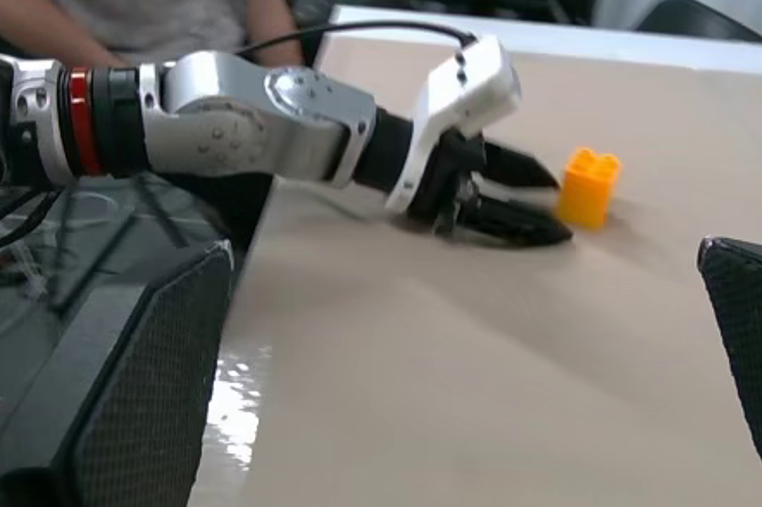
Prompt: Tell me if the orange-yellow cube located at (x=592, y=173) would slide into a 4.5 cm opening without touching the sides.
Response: Yes

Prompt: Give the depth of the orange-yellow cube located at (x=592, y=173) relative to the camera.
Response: 42.1 cm

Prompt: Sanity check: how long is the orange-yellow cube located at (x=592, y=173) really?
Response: 4.6 cm

